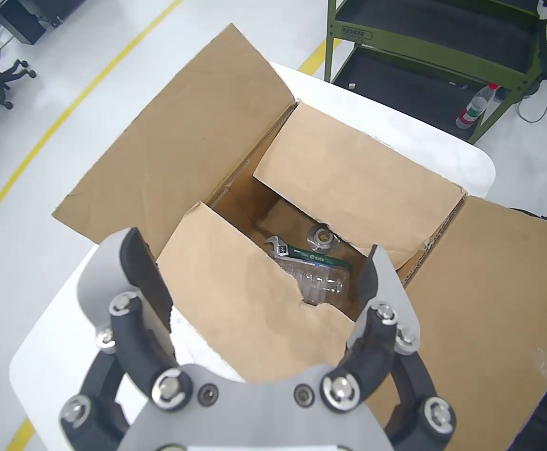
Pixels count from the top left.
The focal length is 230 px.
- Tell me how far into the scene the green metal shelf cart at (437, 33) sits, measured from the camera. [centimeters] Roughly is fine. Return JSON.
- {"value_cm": 76}
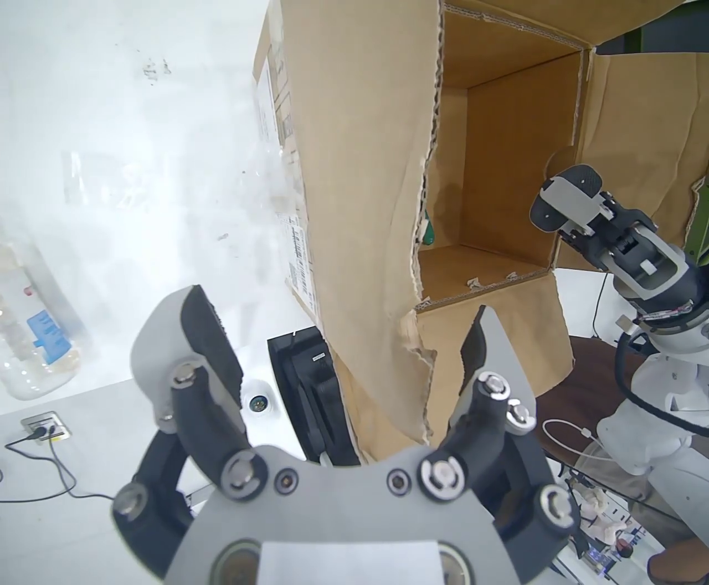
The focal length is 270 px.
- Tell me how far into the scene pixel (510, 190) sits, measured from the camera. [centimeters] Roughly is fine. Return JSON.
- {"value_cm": 34}
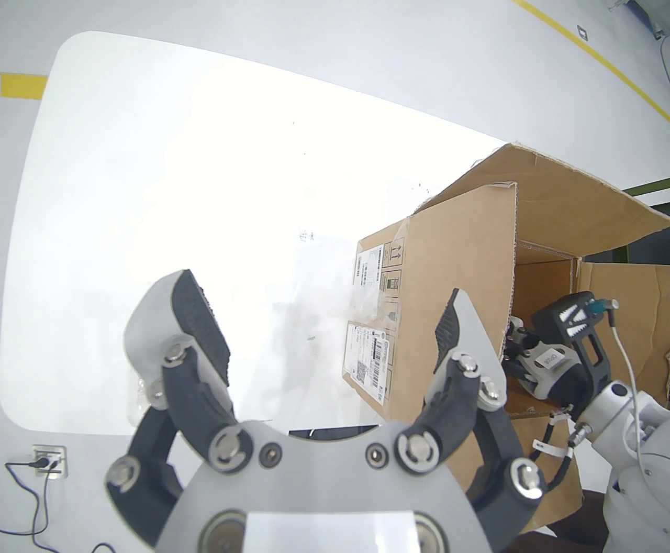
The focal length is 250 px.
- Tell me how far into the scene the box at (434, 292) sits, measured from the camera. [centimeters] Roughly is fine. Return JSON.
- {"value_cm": 22}
